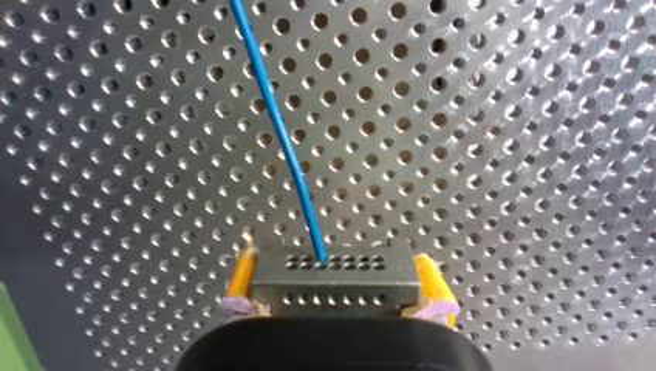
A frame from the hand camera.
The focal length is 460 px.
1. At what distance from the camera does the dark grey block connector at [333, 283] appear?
11.5 cm.
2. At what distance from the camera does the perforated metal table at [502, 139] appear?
26.6 cm.
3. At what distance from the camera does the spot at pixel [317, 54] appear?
25.0 cm.
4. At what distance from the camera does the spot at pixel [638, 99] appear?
25.4 cm.
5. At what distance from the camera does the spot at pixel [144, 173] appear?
28.2 cm.
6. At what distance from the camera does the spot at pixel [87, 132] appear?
27.2 cm.
